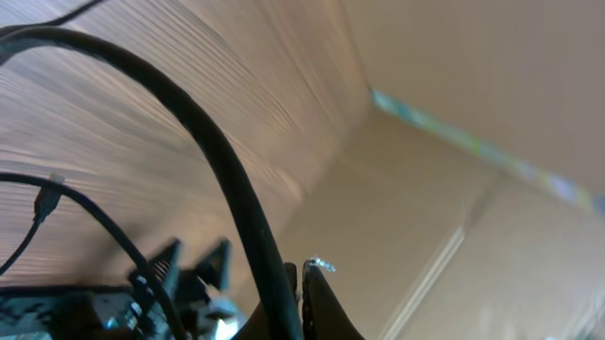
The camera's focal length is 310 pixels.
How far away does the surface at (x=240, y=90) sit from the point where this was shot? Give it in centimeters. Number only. 58
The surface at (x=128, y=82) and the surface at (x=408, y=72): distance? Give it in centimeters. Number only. 62
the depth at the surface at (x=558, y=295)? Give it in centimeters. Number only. 72
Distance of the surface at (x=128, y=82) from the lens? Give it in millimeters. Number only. 423
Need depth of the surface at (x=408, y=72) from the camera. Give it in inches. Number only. 30
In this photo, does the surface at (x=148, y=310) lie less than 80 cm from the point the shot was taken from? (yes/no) yes
